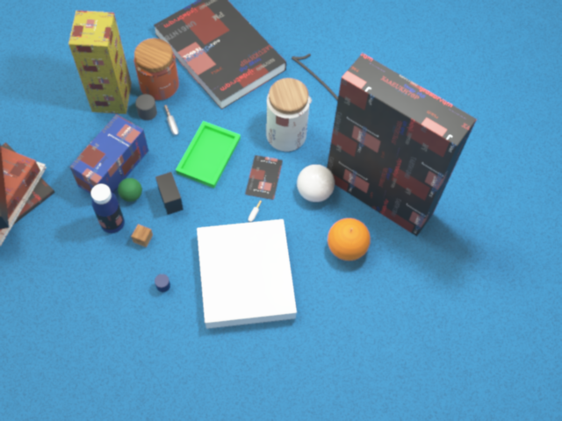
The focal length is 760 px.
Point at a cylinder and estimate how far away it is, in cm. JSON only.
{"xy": [162, 282], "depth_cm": 127.9}
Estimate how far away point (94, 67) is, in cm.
132.9
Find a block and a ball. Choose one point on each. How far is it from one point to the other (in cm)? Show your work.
Block: pixel (169, 193), depth ≈ 133.0 cm
Ball: pixel (130, 189), depth ≈ 133.9 cm
Offset across the image ≈ 7.1 cm
Depth offset = 133.9 - 133.0 = 0.9 cm
Total distance = √(offset across the image² + depth offset²) = √(7.1² + 0.9²) = 7.2 cm
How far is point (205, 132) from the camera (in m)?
1.441
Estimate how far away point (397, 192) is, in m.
1.282
